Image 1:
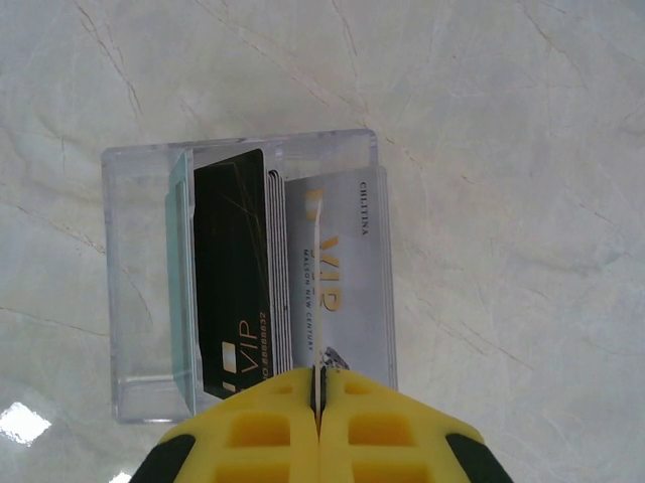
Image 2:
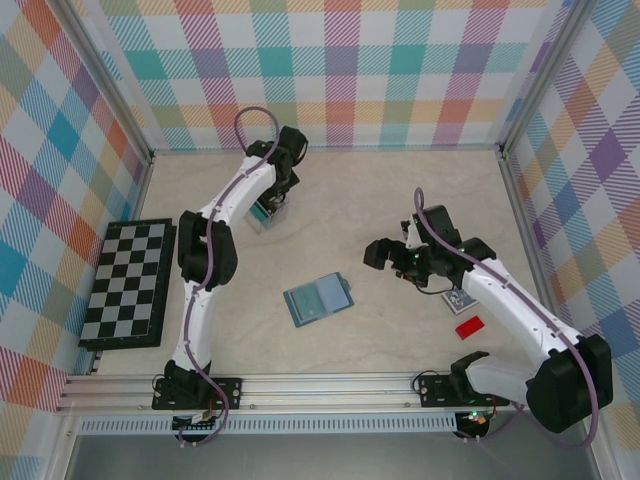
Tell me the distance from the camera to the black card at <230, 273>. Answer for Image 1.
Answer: 0.145m
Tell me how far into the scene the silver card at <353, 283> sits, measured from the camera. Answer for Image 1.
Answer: 0.137m
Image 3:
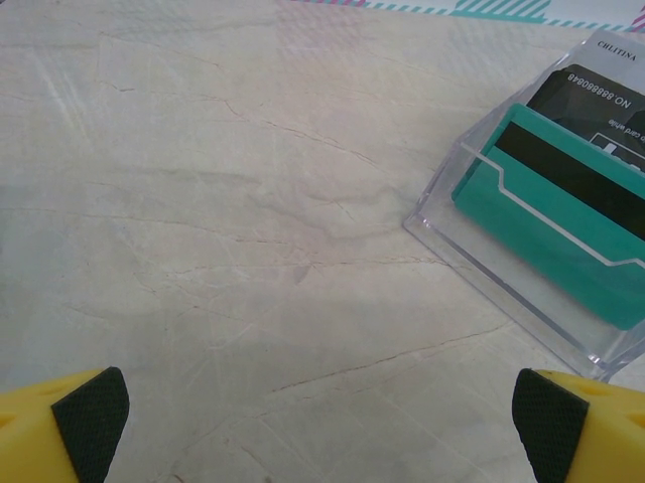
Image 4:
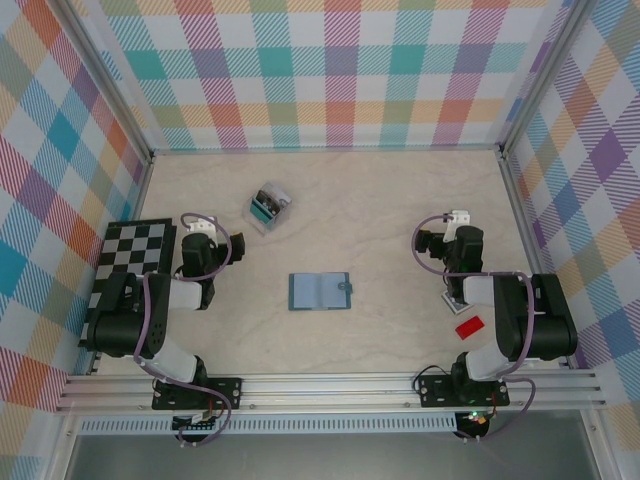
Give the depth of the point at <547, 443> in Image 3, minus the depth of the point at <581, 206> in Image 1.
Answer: -0.132m
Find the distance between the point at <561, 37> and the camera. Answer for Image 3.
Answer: 0.336m
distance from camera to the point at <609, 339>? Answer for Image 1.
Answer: 0.213m
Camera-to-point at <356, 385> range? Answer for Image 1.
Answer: 0.080m
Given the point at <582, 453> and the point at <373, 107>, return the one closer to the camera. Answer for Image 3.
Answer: the point at <582, 453>
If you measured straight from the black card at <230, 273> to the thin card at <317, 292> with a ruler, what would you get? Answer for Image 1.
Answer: 0.033m
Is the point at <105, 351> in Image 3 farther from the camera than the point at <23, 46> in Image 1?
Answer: no
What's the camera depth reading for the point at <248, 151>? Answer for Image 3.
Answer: 0.225m
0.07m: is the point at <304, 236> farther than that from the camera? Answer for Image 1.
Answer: yes
